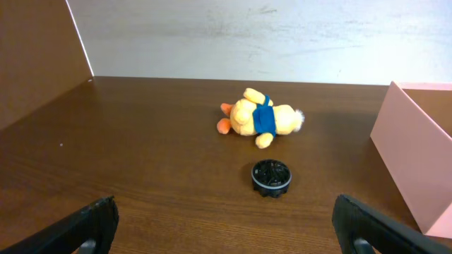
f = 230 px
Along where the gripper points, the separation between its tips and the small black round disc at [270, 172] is 18 centimeters.
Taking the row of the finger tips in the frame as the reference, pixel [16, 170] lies above it.
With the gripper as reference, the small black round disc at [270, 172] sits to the right.
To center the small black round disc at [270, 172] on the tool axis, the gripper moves 6 centimeters right and 12 centimeters down.
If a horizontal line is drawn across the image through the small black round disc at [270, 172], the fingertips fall below it.
